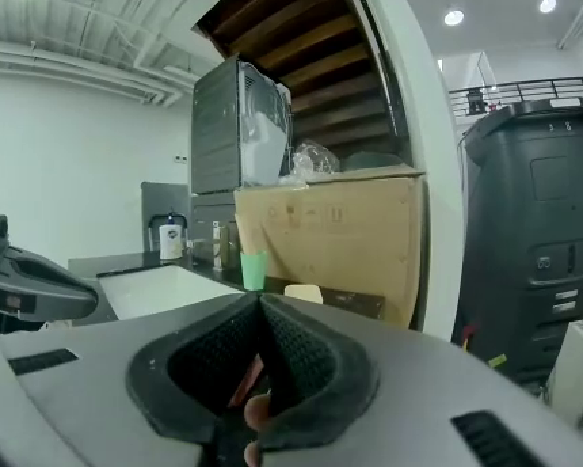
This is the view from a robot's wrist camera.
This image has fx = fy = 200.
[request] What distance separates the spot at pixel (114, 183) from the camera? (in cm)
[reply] 178.1cm or so.
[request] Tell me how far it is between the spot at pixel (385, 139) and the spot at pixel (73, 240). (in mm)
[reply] I get 3521mm.
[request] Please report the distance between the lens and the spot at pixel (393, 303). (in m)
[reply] It's 0.456m away.
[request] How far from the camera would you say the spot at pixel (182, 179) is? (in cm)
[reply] Estimated at 256.3cm.
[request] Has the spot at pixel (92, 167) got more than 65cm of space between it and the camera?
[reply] Yep
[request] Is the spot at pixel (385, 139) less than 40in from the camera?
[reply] Nope
